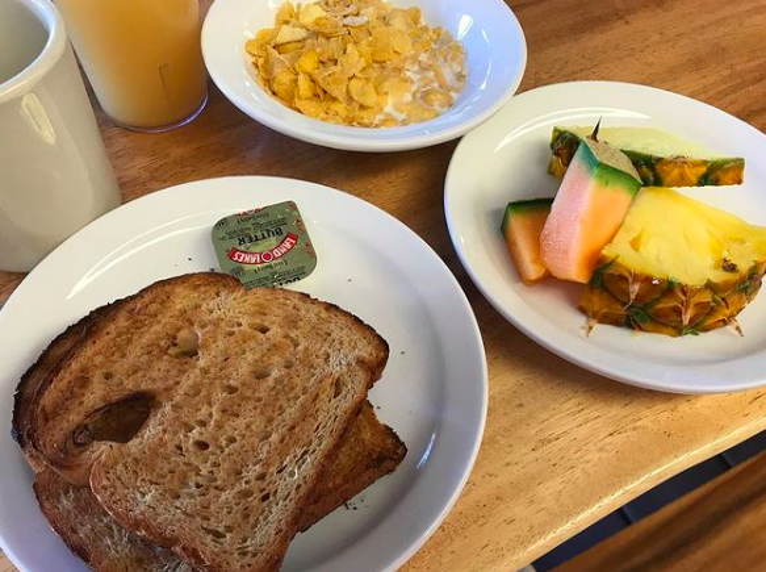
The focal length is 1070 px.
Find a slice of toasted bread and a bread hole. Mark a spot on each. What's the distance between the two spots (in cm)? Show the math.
Slice of toasted bread: pixel (355, 464), depth ≈ 41.3 cm
Bread hole: pixel (114, 421), depth ≈ 42.1 cm
Difference in the image plane ≈ 9.6 cm
Depth difference = 42.1 - 41.3 = 0.8 cm
Straight-line distance = √(difference in the image plane² + depth difference²) = √(9.6² + 0.8²) = 9.6 cm
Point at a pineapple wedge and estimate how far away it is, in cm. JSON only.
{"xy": [653, 157], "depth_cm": 48.6}
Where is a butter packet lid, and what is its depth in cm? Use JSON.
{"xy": [264, 246], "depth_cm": 47.9}
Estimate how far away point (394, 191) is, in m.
0.53
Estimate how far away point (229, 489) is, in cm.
40.2
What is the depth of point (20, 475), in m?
0.41
